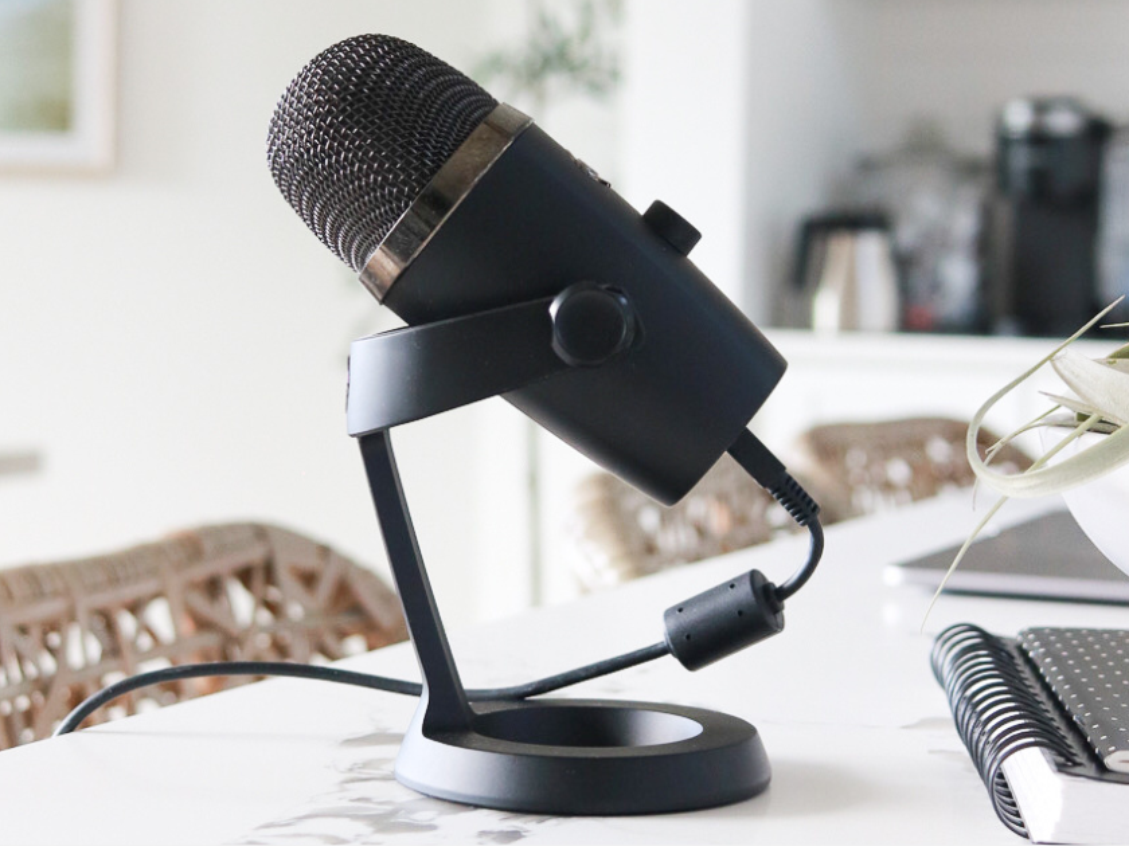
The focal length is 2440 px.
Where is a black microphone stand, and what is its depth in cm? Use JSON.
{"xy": [526, 728], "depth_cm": 65.2}
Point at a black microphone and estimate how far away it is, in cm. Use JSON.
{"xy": [516, 243], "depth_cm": 61.1}
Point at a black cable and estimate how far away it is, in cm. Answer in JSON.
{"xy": [539, 686], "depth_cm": 68.1}
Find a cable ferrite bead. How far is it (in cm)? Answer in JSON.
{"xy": [723, 621], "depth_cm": 65.6}
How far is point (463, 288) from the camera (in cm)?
61.5
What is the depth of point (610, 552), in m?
1.071
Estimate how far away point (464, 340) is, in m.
0.614
